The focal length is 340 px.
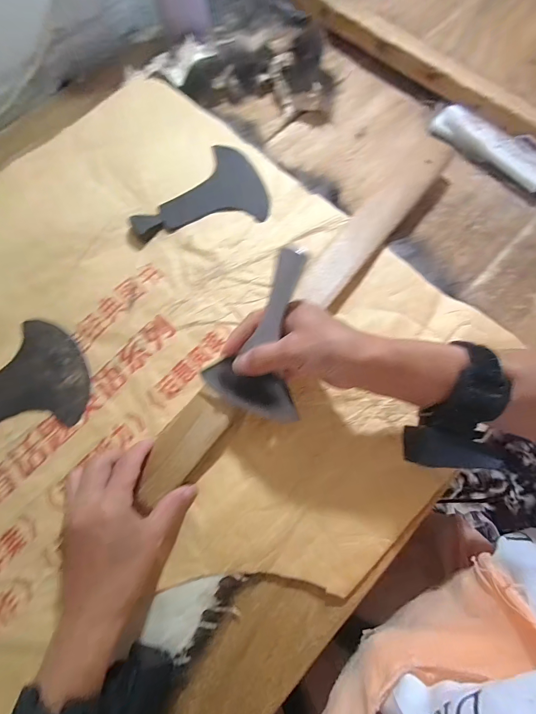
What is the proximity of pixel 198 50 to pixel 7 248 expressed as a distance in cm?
35.0

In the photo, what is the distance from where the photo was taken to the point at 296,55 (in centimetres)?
45.0

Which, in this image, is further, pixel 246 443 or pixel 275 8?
pixel 275 8

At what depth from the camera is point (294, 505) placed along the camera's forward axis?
0.298 meters

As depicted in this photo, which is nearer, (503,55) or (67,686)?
(67,686)

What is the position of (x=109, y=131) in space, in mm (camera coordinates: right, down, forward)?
(-201, -287, 439)

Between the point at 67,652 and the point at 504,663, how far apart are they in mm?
257

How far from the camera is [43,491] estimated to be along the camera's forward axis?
0.303 meters

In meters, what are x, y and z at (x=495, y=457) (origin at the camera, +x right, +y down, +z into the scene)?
(0.176, 0.078, 0.257)

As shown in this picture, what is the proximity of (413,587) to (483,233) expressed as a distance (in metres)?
0.400

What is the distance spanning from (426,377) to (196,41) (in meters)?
0.523

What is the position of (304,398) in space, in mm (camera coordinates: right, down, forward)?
(35, 41, 324)

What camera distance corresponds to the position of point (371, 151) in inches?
16.67

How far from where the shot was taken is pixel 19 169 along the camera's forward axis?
0.405m

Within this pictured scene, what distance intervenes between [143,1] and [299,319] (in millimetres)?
556

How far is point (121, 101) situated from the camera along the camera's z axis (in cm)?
45.2

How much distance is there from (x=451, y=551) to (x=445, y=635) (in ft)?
0.520

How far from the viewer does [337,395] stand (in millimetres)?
327

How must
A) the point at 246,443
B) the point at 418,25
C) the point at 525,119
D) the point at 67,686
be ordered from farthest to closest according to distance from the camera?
the point at 418,25
the point at 525,119
the point at 246,443
the point at 67,686

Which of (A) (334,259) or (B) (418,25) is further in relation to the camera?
(B) (418,25)

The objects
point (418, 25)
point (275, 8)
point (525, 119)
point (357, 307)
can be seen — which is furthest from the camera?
point (275, 8)

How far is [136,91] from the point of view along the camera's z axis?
0.453m

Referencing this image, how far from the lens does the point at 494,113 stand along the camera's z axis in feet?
1.327
